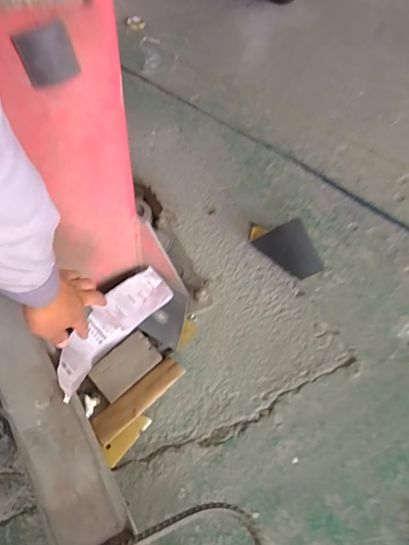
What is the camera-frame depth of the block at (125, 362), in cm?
73.2
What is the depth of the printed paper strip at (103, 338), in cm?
71.1
